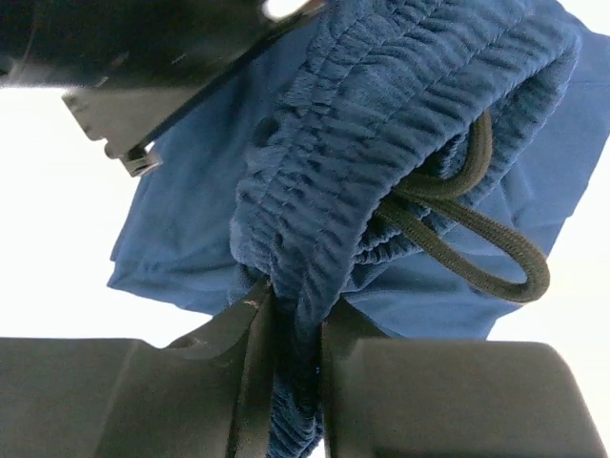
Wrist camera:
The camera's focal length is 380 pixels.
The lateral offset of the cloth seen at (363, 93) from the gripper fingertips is 0.7 in to the right.
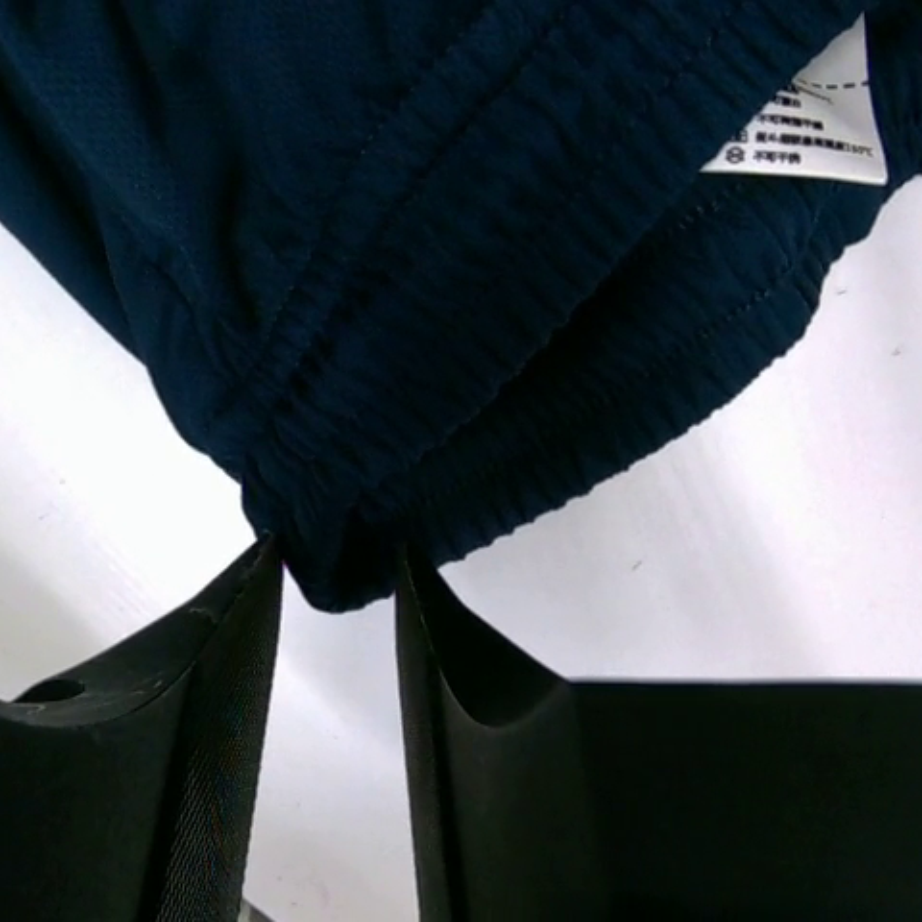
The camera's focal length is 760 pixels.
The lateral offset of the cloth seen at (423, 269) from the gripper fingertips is 0.6 in to the right.
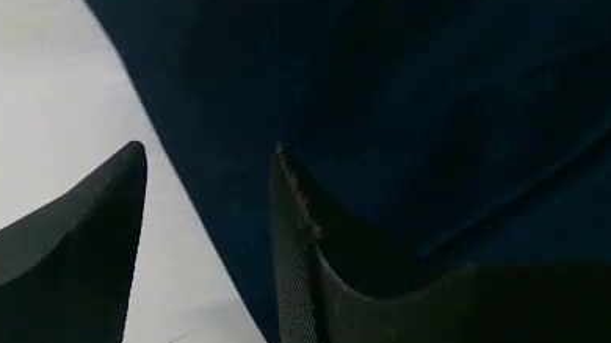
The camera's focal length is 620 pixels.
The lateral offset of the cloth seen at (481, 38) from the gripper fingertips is 2.8 in to the right.
